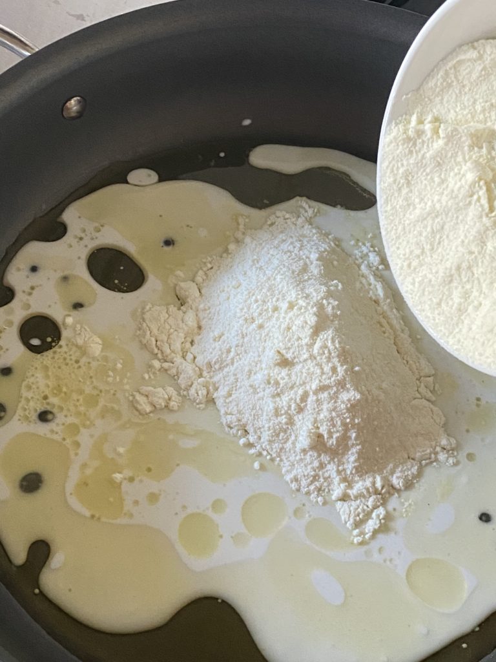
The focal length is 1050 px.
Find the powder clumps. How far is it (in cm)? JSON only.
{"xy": [304, 365], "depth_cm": 43.0}
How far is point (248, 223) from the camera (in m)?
0.49
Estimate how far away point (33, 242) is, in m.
0.47
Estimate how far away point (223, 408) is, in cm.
44.1
